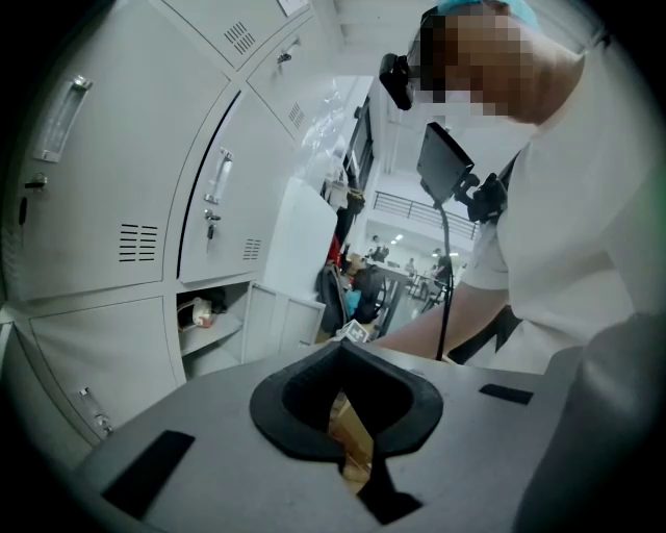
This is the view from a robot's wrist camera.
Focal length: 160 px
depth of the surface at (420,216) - 548.1 cm
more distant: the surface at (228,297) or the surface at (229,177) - the surface at (228,297)
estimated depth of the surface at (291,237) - 56.7 cm
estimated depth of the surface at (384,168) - 543.7 cm
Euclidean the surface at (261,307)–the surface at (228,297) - 18.9 cm
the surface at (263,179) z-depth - 38.2 cm
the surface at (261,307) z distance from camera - 51.8 cm
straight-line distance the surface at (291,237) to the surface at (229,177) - 30.8 cm
